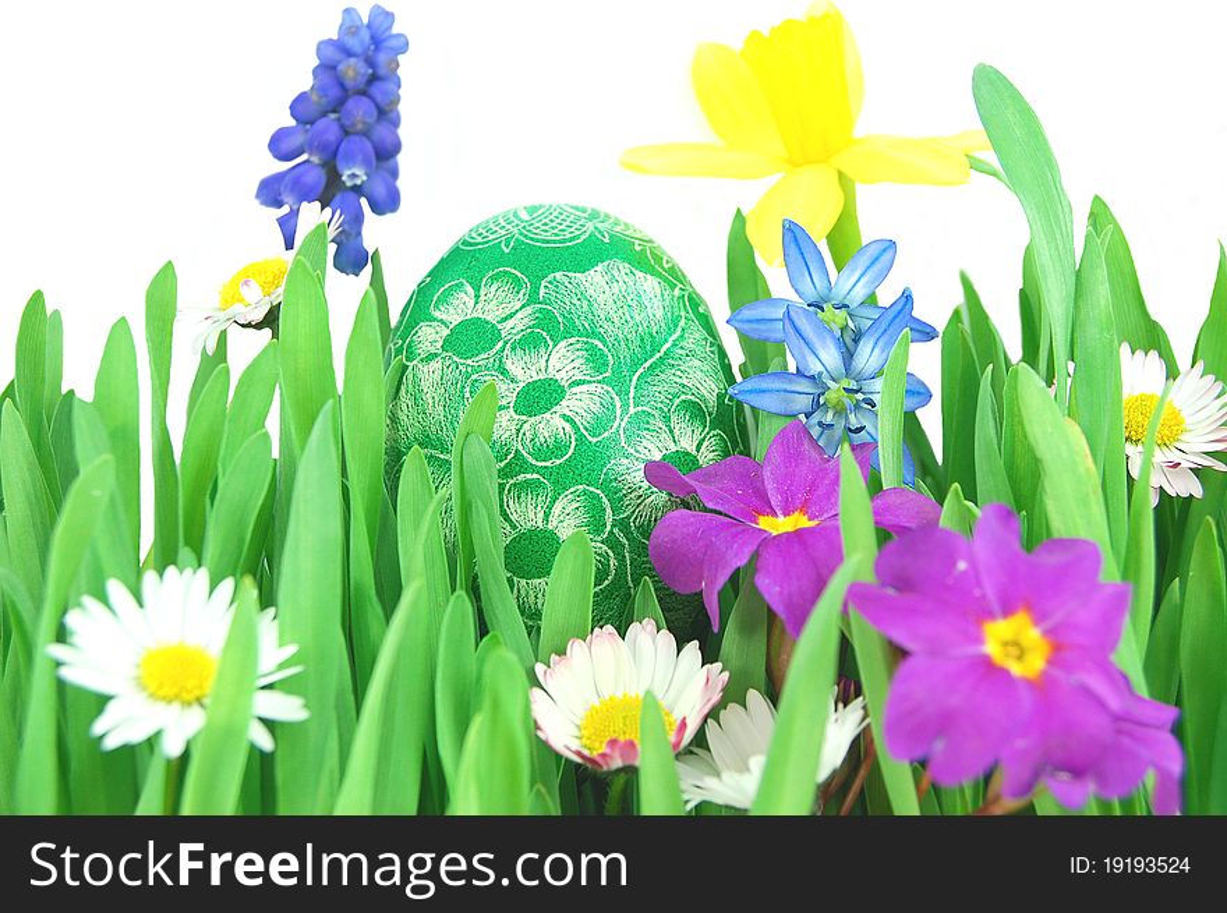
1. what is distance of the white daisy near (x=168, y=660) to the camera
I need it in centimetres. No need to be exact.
Approximately 20 cm
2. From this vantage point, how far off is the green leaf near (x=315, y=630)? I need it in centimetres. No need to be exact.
Approximately 21 cm
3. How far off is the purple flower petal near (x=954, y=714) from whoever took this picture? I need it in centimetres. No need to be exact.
Approximately 18 cm
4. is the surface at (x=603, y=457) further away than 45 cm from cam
No
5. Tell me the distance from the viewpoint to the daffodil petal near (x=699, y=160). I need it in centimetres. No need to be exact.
Approximately 28 cm
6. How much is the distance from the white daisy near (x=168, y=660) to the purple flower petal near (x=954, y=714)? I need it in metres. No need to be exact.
Approximately 0.08 m
